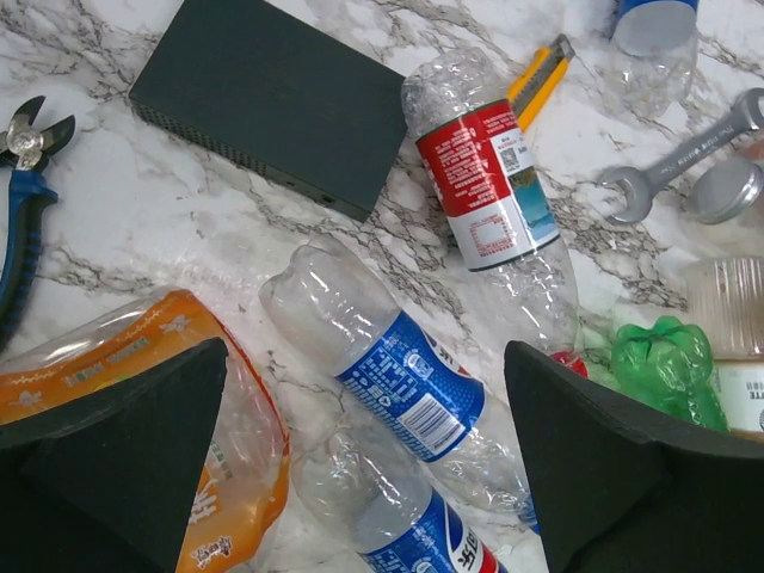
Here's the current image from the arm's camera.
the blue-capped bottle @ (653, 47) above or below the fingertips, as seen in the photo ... above
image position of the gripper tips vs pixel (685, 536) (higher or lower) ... higher
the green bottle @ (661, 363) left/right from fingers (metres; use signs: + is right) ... 0.18
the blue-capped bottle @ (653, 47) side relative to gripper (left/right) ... right
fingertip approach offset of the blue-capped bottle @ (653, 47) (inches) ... 12
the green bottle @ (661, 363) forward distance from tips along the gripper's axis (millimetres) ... 74
